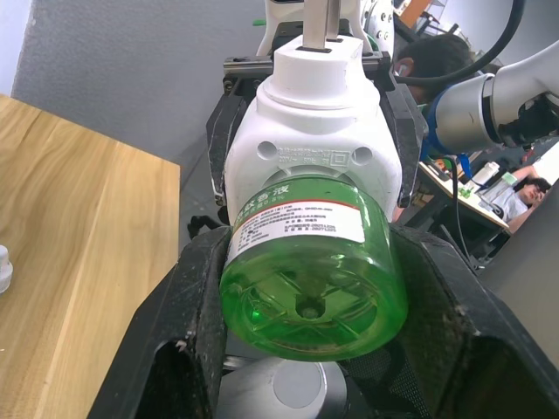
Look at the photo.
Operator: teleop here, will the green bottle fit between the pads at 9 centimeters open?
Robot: Yes.
